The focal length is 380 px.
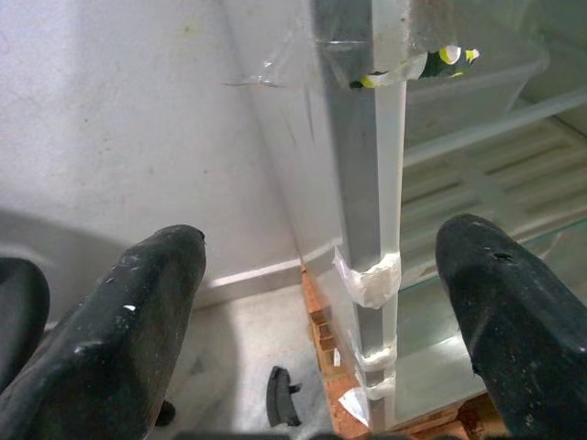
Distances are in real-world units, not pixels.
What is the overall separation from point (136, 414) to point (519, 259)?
0.076 meters

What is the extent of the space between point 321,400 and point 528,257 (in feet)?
2.616

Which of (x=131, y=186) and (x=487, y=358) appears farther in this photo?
(x=131, y=186)

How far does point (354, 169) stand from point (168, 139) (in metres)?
0.532

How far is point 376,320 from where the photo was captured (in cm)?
25.0

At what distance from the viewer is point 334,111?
12.9 cm

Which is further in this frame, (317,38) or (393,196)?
(393,196)

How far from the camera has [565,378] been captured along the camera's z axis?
0.056 meters

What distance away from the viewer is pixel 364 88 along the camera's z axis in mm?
124

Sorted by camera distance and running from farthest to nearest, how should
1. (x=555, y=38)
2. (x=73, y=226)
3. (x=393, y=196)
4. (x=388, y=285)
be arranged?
(x=73, y=226) > (x=555, y=38) > (x=388, y=285) > (x=393, y=196)

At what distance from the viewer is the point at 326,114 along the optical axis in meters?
0.131

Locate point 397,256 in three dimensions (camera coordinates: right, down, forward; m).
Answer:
(0.056, 0.020, 0.206)

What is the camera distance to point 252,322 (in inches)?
35.57

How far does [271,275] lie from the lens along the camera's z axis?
0.893 metres

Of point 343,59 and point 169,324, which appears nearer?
point 169,324

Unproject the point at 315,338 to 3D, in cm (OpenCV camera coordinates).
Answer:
(4.2, 26.3, 81.8)

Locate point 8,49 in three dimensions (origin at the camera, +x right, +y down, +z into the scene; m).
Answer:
(-0.373, -0.220, 0.480)

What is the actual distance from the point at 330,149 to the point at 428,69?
0.044 meters

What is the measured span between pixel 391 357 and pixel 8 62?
591 millimetres

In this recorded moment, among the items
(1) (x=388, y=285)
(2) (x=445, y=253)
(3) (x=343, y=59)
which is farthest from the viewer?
(1) (x=388, y=285)

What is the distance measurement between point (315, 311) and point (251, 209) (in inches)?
9.38

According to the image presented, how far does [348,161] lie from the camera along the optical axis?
147 mm

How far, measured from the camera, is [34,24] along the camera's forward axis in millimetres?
465
